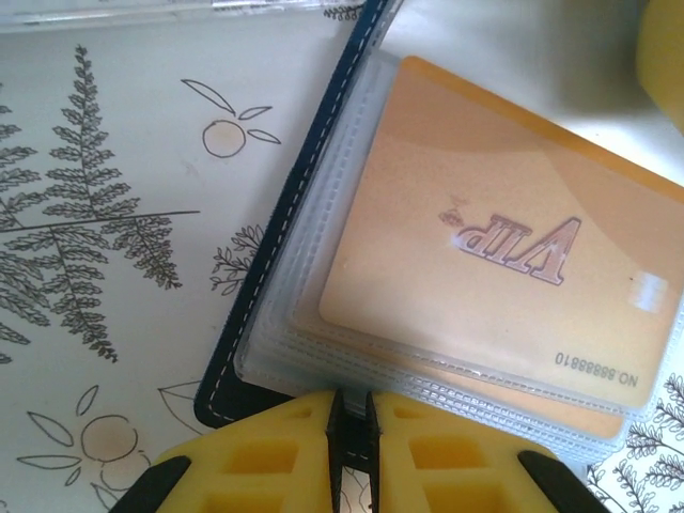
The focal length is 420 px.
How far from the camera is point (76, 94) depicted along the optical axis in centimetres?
8.0

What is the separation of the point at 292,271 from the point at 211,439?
3.3cm

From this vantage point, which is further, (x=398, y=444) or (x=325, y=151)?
(x=325, y=151)

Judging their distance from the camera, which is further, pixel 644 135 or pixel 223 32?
pixel 644 135

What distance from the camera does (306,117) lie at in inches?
3.58

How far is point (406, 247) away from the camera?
8.2 centimetres

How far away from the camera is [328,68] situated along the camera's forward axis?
0.091m

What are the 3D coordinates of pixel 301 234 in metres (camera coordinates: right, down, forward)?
(-0.009, -0.004, 0.083)

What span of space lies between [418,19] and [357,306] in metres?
0.068

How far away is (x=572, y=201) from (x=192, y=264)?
83mm

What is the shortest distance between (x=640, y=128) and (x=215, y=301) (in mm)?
121

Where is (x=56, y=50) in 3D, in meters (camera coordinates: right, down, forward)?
(-0.055, -0.039, 0.078)

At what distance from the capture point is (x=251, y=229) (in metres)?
0.090

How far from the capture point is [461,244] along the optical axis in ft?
0.278

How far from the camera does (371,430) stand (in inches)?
3.26

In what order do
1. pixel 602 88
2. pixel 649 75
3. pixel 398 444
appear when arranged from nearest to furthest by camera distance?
pixel 398 444
pixel 649 75
pixel 602 88

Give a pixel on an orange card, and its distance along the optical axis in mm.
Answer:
(492, 257), 86 mm

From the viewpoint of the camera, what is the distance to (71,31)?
79 mm
